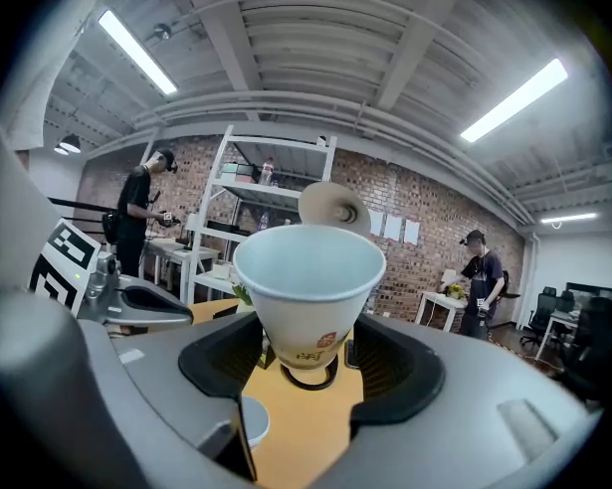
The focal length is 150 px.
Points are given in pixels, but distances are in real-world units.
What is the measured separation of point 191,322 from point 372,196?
6.295 ft

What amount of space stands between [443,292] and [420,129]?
2.153 m

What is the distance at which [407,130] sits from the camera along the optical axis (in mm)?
1294

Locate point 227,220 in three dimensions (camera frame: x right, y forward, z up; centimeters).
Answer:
(-96.3, 170.0, 29.5)

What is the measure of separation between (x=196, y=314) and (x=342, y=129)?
2.353 m

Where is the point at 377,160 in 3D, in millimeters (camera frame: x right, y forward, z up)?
(925, 1665, 1085)

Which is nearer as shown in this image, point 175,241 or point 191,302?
point 191,302

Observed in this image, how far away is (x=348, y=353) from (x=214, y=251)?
5.644ft

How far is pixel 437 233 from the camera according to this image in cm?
165.4

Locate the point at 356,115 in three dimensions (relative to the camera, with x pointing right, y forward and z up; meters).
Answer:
(0.565, 1.307, 1.441)

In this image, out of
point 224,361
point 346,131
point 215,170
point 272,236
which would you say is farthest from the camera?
point 346,131

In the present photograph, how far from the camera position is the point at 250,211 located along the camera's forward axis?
5.572 ft

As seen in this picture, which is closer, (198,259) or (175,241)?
(198,259)

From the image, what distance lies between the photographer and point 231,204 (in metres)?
1.697

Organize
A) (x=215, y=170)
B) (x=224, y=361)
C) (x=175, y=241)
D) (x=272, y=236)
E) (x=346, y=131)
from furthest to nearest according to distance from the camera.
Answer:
(x=346, y=131)
(x=175, y=241)
(x=215, y=170)
(x=272, y=236)
(x=224, y=361)

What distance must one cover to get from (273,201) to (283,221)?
0.893 ft

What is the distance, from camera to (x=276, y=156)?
1.324m

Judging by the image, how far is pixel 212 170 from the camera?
1.065 m

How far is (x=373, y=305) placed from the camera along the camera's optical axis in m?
1.686

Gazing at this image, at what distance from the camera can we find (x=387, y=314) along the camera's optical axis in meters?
1.681

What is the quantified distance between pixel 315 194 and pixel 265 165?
1.166 meters

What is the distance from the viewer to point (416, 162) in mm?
1650
